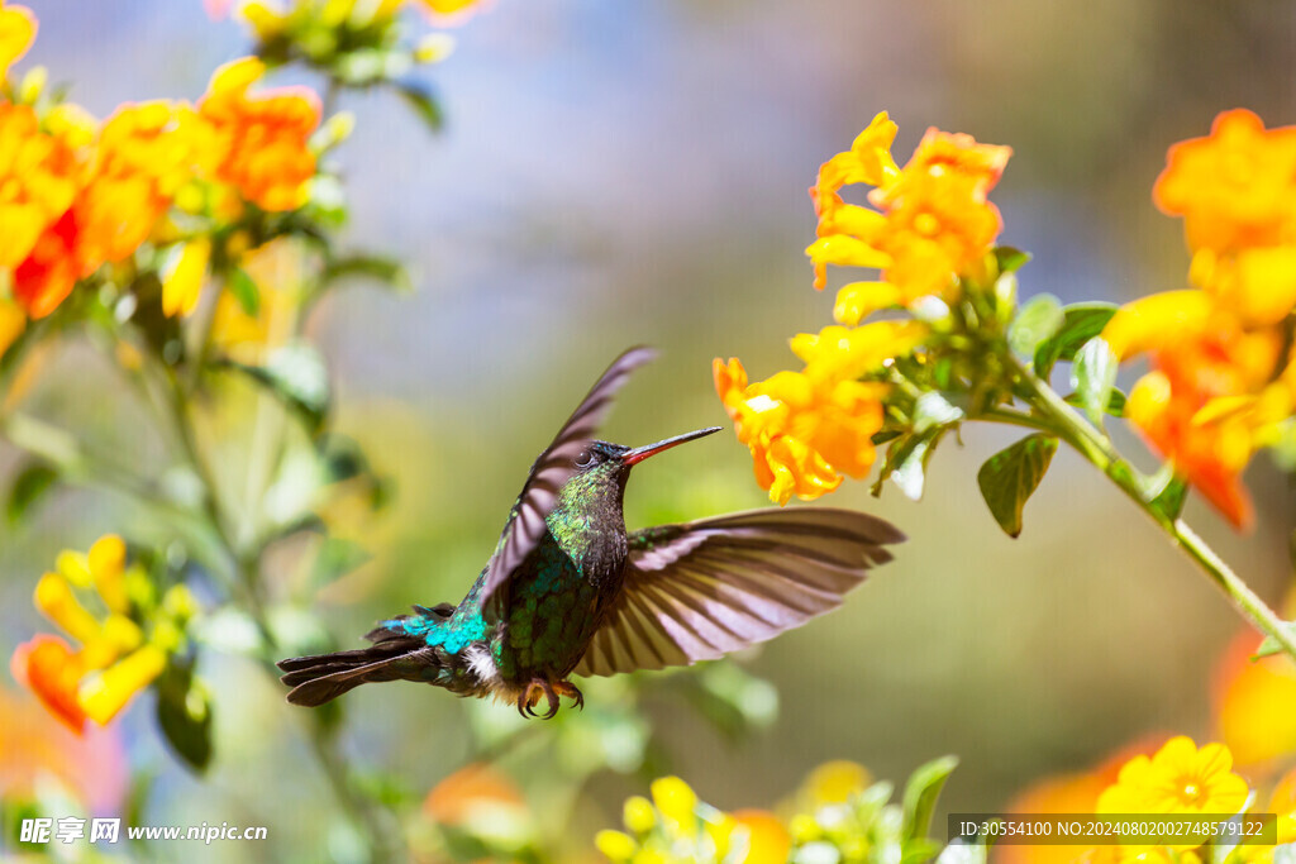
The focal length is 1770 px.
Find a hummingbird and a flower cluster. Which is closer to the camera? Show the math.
Hummingbird: at (605, 581), depth ≈ 26.6 cm
Flower cluster: at (849, 349), depth ≈ 23.8 cm
Compare the depths: 23.8 < 26.6
Closer: flower cluster
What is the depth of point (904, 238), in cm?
23.5
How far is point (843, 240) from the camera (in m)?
0.251
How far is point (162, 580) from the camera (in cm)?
35.3
